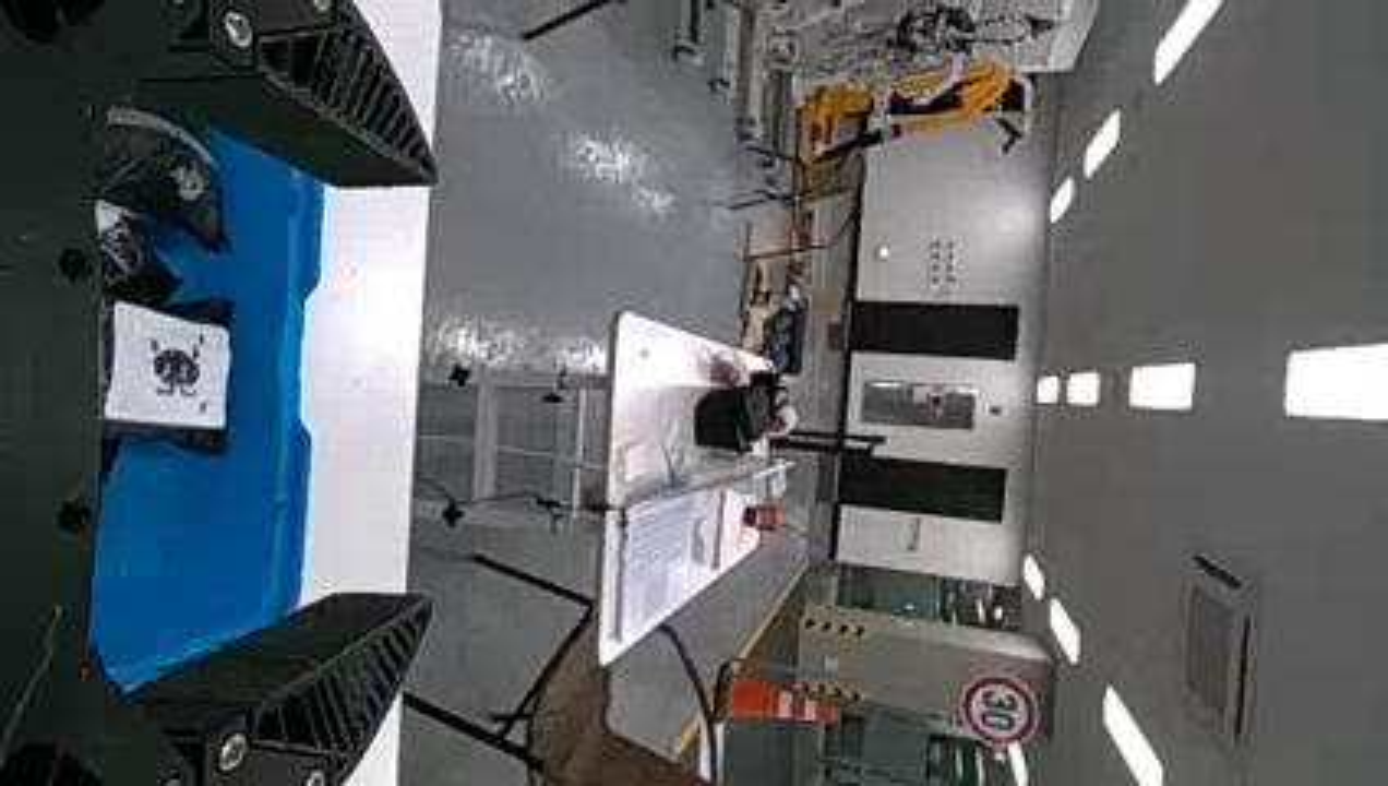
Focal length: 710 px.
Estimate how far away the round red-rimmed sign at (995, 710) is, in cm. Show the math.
Physical size ≈ 46.7 cm
Edge pixels: (960, 710), (1039, 710)
Apparent size = 1039 - 960 = 79 px
Depth = focal length · physical size / apparent size = 710 · 46.7 / 79 = 419.7 cm
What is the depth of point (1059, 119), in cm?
761.6
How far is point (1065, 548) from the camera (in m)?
7.018
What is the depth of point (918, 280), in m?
8.492
